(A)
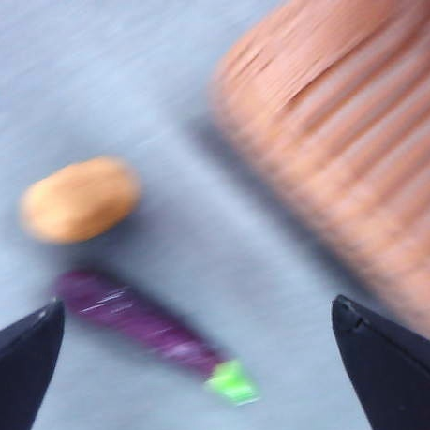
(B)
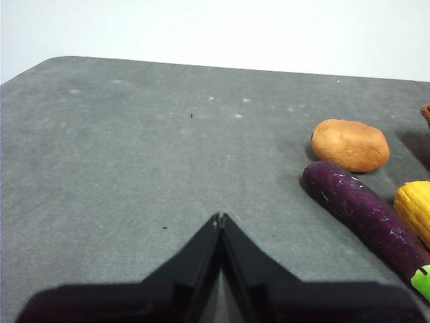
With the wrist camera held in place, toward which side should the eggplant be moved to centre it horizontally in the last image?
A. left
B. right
A
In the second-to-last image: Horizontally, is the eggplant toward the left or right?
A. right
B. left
B
